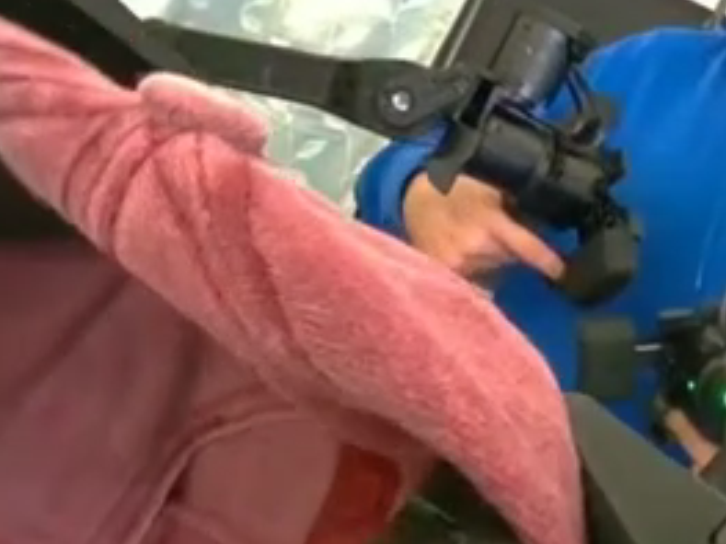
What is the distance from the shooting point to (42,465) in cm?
15.0

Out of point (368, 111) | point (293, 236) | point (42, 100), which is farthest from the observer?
point (368, 111)

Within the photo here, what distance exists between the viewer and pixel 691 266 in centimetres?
72.4

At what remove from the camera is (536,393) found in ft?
0.293

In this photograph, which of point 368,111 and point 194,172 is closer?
point 194,172

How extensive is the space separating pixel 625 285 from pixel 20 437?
2.024ft

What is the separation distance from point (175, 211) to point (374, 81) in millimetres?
609

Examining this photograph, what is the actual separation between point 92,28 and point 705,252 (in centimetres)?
64.0

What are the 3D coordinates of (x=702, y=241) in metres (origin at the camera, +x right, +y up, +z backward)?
(0.287, 0.026, -0.726)

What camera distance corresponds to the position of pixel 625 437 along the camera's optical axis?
0.294 feet

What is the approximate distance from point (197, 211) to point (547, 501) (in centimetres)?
5.0

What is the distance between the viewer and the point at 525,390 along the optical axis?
88 millimetres

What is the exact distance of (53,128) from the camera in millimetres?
116

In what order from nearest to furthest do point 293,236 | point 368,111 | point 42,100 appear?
1. point 293,236
2. point 42,100
3. point 368,111

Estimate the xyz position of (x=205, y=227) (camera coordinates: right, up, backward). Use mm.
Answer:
(-17, 5, -101)

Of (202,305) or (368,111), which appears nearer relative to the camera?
(202,305)

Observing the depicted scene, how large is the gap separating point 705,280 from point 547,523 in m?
0.695

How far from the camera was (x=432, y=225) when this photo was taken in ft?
2.442

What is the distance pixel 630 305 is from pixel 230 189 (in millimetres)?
679

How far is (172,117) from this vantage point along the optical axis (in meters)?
0.110

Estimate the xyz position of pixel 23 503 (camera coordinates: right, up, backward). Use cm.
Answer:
(-5.3, -3.7, -14.9)

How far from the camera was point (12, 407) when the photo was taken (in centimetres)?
15.2
